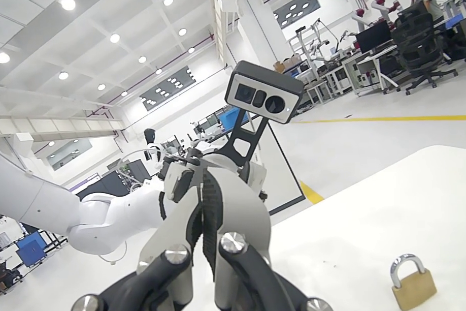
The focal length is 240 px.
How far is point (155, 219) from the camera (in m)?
0.439
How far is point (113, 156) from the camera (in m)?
6.833
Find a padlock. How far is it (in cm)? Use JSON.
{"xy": [413, 284], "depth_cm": 24.7}
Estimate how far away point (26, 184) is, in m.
0.419
